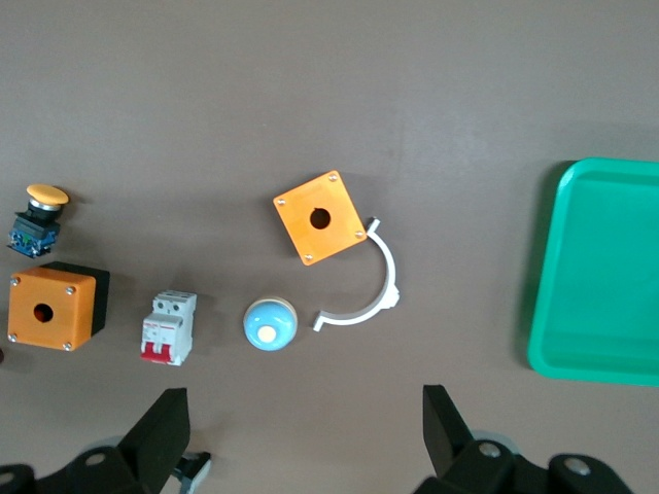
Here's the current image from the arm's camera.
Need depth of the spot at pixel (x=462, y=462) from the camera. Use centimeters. 10.0 cm
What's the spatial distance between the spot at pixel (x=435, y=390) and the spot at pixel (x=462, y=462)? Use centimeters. 4.1 cm
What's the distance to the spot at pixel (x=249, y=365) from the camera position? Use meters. 0.505 m
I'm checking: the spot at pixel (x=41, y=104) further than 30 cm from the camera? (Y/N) Y
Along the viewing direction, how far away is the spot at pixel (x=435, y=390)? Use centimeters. 14.1 cm
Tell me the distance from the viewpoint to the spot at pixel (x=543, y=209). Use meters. 0.471 m
